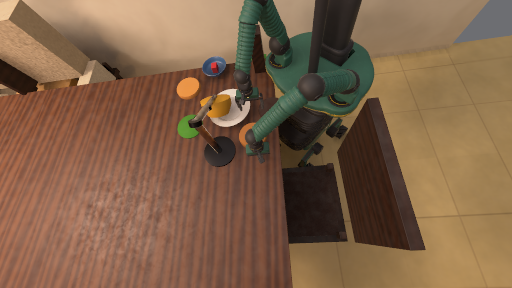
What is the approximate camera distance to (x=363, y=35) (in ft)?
6.395

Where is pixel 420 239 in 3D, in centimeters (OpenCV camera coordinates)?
(40.3, 23.4, 52.8)

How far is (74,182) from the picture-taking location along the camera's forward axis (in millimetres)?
1279

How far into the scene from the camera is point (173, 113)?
53.67 inches

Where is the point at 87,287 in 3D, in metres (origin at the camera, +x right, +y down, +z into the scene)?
(-0.816, 0.695, 1.044)

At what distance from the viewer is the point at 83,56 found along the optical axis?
1.706 metres

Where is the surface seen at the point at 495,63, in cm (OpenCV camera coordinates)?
(221.5, -74.4, 199.4)

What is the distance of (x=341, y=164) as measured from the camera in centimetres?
108.0

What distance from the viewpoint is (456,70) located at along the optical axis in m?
2.026

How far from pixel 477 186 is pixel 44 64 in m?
3.342

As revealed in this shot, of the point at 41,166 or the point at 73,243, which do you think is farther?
the point at 41,166

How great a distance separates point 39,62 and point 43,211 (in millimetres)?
1071

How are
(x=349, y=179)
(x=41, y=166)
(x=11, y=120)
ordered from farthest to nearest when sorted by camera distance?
(x=11, y=120)
(x=41, y=166)
(x=349, y=179)

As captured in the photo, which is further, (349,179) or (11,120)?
(11,120)

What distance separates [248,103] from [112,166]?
0.891m

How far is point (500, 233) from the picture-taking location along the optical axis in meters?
1.510

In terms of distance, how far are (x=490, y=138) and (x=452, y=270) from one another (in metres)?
1.108

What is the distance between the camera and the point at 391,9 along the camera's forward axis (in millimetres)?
1729

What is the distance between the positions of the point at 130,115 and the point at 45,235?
0.796 metres

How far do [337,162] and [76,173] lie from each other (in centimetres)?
187.5

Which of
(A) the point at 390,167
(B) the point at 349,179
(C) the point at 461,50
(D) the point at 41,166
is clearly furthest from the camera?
(C) the point at 461,50

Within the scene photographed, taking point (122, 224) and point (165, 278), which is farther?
point (122, 224)

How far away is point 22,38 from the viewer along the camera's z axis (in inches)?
53.52
